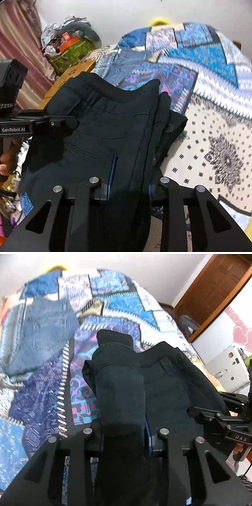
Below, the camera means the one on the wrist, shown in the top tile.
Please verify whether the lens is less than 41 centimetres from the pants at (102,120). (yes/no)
yes
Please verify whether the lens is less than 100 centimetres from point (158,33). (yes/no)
yes
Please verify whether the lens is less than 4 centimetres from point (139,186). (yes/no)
no
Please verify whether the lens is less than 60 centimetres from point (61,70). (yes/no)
no
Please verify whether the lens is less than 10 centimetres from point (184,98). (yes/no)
no
